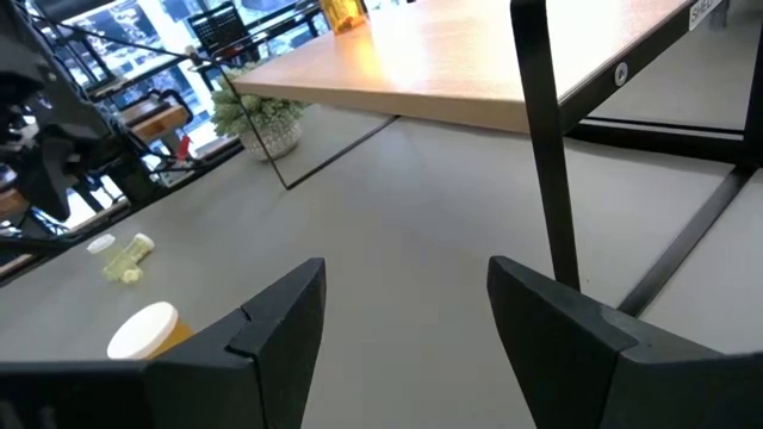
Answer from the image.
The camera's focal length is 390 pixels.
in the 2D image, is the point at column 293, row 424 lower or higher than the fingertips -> lower
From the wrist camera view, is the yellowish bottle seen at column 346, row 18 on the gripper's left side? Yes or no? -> yes
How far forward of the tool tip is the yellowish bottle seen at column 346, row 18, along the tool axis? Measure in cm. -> 36.2 cm
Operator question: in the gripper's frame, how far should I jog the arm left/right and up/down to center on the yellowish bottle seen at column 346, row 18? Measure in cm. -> left 4.7 cm, up 10.5 cm
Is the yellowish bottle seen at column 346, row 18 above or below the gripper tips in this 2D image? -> above
